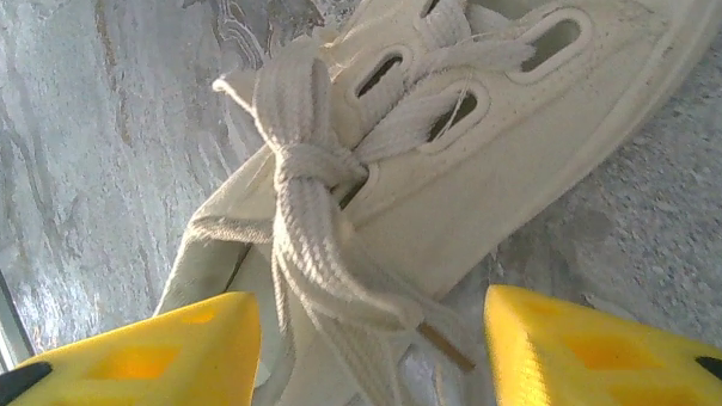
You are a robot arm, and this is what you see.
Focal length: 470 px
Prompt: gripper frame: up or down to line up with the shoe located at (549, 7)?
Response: Up.

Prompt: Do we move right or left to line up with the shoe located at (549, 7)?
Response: Right.

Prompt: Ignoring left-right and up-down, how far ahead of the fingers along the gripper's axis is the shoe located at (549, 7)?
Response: 2.1in.

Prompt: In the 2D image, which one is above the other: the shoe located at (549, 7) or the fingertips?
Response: The shoe located at (549, 7).

